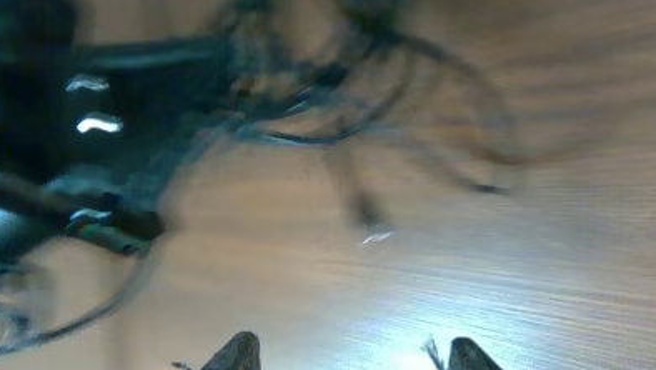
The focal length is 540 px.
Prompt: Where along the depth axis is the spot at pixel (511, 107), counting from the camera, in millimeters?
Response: 225 millimeters.

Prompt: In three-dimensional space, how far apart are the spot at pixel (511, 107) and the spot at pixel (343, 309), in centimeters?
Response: 17.7 centimeters.

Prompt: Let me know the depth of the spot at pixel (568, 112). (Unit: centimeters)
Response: 20.4 centimeters.

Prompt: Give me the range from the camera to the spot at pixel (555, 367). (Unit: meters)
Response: 0.219 meters.

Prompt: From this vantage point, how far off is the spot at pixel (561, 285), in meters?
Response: 0.213 meters.

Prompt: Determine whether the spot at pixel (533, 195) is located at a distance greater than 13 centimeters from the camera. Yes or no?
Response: Yes.

